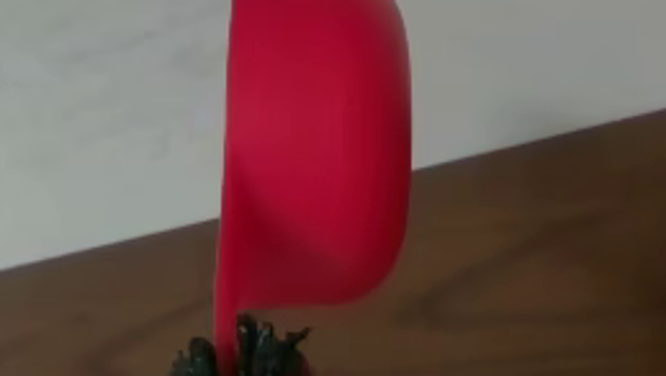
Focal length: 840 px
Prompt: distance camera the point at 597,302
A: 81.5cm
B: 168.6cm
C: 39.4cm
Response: C

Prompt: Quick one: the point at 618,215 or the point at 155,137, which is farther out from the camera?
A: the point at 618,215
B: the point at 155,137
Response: B

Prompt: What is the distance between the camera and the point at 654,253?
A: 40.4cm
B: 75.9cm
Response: A

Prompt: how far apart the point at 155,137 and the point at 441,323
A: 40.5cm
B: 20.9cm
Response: B

